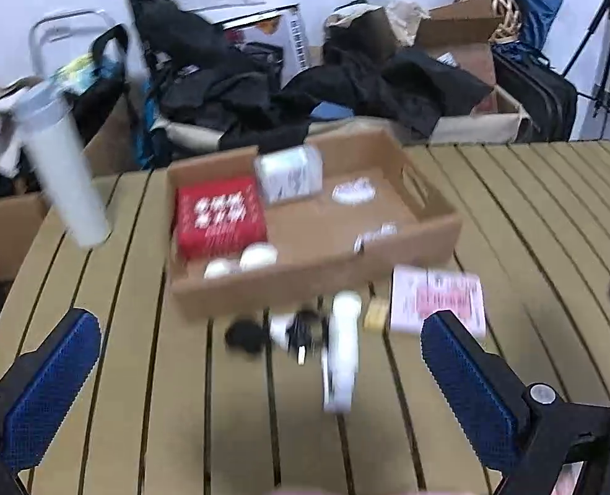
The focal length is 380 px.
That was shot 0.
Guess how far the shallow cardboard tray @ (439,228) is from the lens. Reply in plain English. I'd say 15.3 inches.
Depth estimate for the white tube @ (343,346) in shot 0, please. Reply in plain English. I'd say 13.6 inches.
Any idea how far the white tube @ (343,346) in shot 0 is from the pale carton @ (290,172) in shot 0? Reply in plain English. Looks like 9.3 inches.
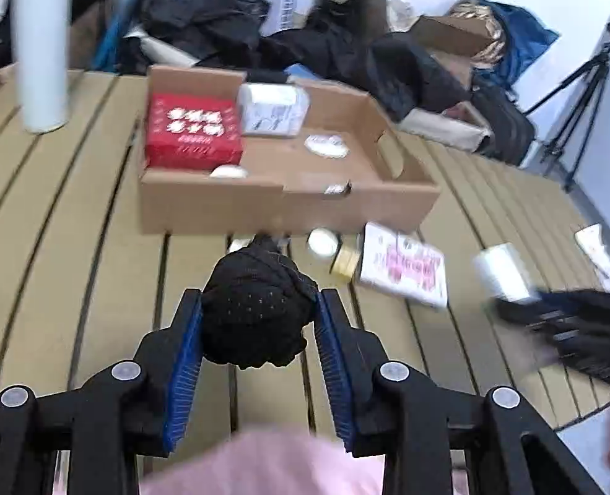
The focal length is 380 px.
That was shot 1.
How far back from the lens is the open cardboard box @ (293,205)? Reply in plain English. The camera is 13.8 inches from the open cardboard box @ (293,205).
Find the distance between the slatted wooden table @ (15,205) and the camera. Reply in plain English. The depth is 11.3 inches.
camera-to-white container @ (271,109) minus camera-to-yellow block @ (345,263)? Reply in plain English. Around 2.7 inches deeper.
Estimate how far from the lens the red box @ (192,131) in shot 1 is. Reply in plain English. I'd say 15.6 inches.
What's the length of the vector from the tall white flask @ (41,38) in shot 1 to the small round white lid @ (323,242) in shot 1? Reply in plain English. 14.3 inches
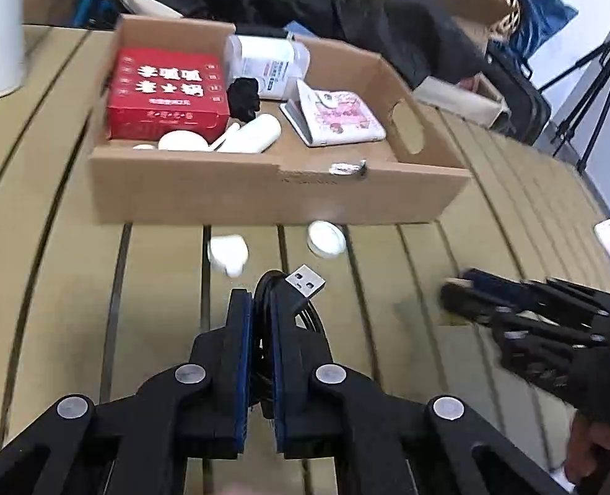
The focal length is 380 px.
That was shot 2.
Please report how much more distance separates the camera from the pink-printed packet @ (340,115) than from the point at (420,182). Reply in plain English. Roughly 3.6 inches.
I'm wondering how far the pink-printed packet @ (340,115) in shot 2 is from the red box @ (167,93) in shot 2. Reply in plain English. Best guess: 7.4 inches.
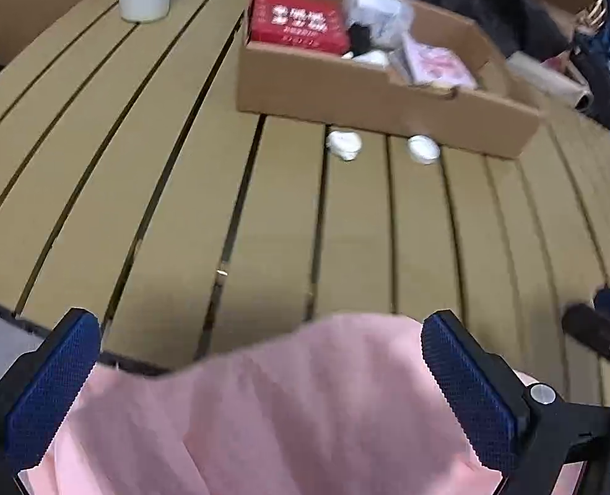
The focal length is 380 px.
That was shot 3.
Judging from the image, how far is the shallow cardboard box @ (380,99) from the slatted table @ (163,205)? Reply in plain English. Close to 7.9 inches.
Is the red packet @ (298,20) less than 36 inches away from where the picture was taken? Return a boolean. true
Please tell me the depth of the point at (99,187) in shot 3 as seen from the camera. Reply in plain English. Close to 9.6 inches.
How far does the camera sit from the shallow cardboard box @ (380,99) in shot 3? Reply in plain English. Approximately 12.2 inches.
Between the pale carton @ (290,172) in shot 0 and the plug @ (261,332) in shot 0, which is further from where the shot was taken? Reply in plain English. The pale carton is the farther one.
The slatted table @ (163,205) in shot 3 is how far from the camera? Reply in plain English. Approximately 9.9 inches.
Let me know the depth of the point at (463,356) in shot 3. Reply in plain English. 3.5 inches.
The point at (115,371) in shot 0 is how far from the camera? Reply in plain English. Its depth is about 13.5 inches.
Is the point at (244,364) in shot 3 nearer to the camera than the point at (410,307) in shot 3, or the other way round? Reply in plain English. The point at (244,364) in shot 3 is the nearer one.
